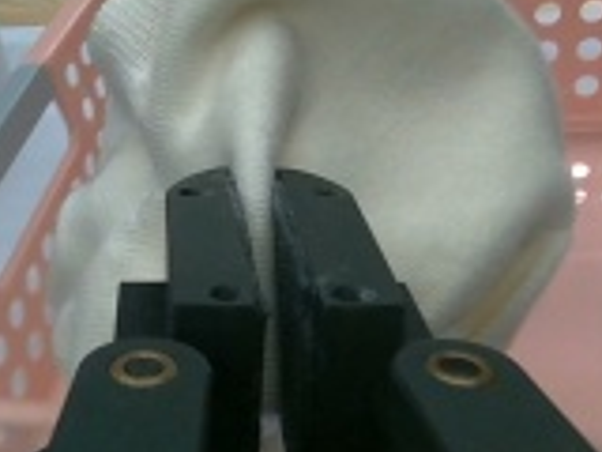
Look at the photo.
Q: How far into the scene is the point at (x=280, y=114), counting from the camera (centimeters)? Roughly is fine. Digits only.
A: 12
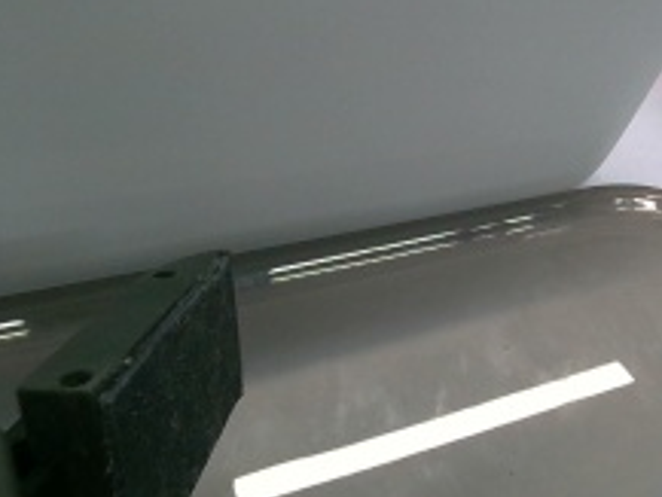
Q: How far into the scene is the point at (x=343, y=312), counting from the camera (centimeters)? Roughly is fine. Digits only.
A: 15
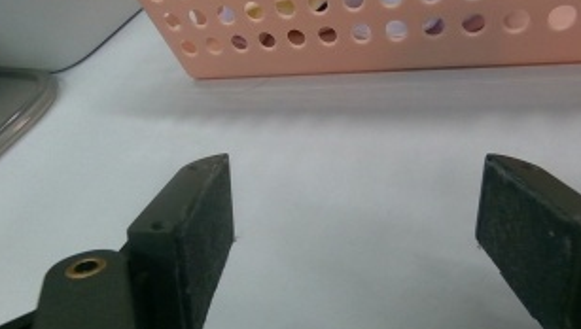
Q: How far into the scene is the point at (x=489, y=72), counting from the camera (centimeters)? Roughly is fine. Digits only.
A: 16
